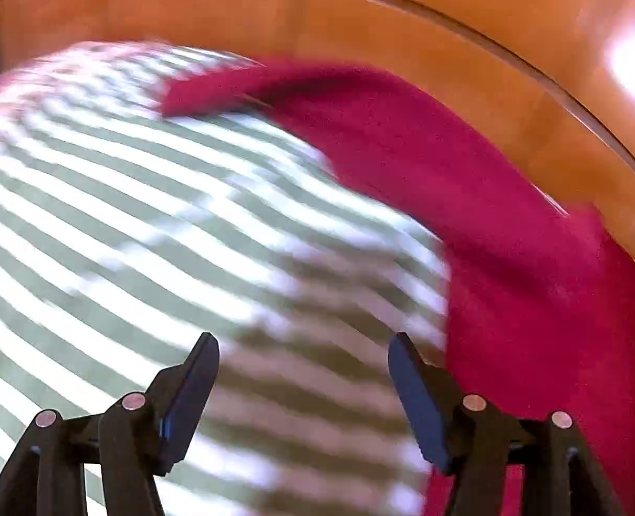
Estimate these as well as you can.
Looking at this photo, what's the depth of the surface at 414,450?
about 15.7 cm
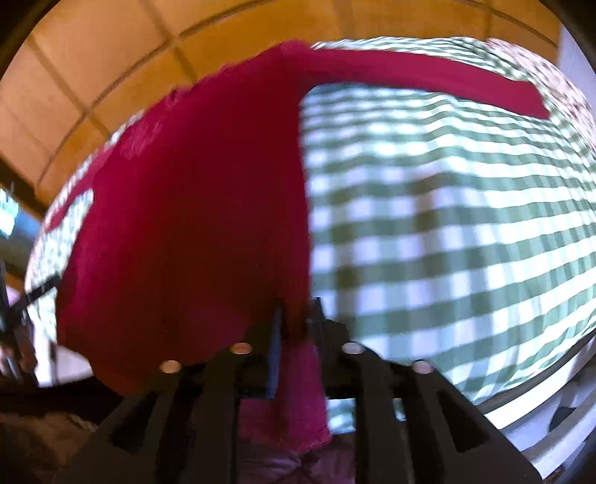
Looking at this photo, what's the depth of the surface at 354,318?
about 11.8 cm
